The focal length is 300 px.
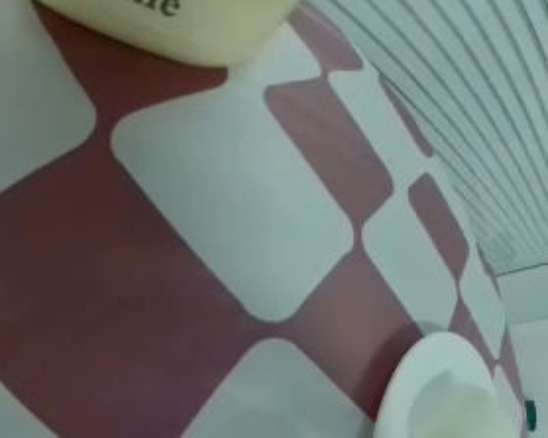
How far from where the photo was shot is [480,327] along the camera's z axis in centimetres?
19.3

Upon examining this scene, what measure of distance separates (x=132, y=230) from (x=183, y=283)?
23mm

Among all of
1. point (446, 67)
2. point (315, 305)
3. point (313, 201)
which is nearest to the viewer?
point (315, 305)

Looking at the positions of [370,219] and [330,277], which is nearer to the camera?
[330,277]

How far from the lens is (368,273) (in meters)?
0.145

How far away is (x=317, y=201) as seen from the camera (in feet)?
0.483

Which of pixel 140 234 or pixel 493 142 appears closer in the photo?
pixel 140 234

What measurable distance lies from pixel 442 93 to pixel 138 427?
0.409m

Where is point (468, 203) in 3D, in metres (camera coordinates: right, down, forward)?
(0.348, -0.052, 0.487)

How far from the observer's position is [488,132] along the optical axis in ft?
1.161

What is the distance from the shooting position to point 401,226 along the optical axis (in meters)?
0.180

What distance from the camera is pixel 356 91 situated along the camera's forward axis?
0.706 feet

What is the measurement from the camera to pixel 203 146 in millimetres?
127

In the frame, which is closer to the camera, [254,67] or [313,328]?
[313,328]

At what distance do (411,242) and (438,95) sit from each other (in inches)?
10.01

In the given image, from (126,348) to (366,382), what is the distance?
0.095 m

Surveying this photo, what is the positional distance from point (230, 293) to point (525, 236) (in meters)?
0.714

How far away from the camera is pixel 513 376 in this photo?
197 millimetres

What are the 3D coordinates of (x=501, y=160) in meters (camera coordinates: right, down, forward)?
(0.331, -0.118, 0.384)

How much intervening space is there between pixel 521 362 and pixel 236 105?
2218mm

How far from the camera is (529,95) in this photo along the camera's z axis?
28.6 cm

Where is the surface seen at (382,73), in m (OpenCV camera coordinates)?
(0.110, -0.174, 0.337)

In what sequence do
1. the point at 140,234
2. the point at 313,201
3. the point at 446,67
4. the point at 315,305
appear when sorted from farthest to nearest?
the point at 446,67
the point at 313,201
the point at 315,305
the point at 140,234
